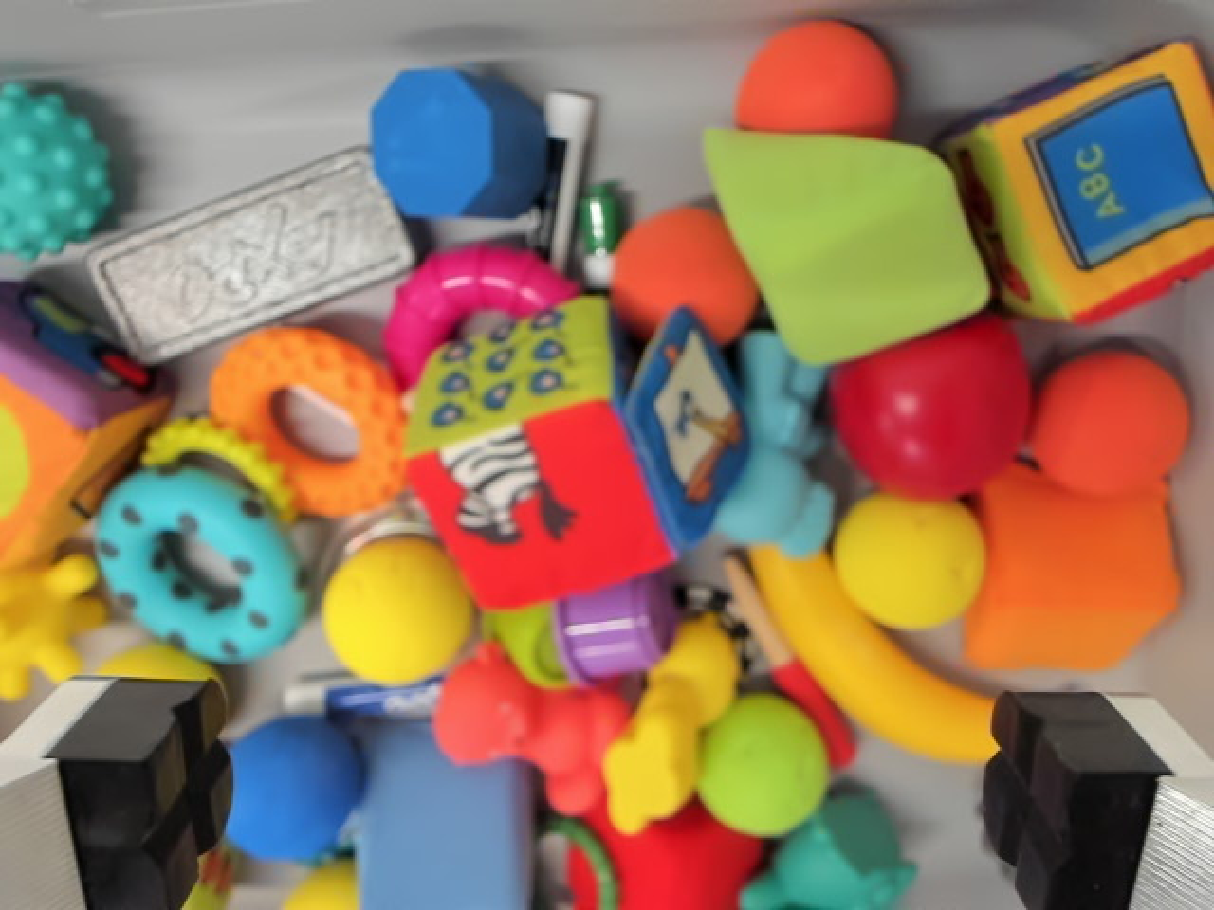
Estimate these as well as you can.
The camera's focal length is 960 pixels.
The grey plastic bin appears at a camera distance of 393 millimetres.
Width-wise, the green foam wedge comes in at 72 millimetres.
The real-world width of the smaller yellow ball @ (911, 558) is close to 63 millimetres.
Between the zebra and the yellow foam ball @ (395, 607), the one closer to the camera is the zebra.
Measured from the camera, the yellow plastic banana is 433 millimetres away.
